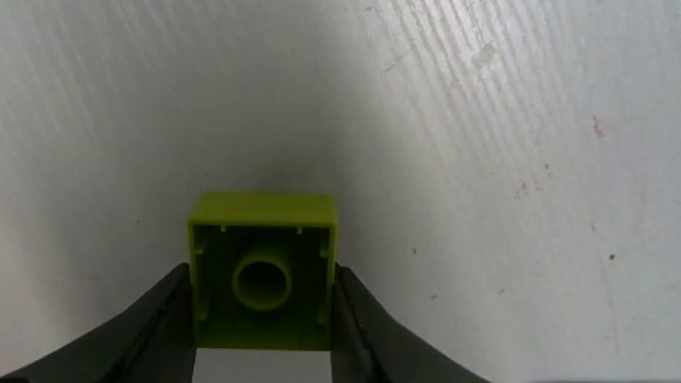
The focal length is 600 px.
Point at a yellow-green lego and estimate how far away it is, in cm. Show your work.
Position in the image: (261, 247)
Edge pixels: (259, 347), (263, 194)
Size in the image = sqrt((263 - 259)**2 + (347 - 194)**2) = 153 px
True size ~ 3.5 cm
Distance from the camera = focal length * true size / size in the image = 600 * 3.5 / 153 = 13.7 cm
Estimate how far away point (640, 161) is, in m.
0.143
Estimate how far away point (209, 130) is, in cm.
14.7
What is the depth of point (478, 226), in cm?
15.0
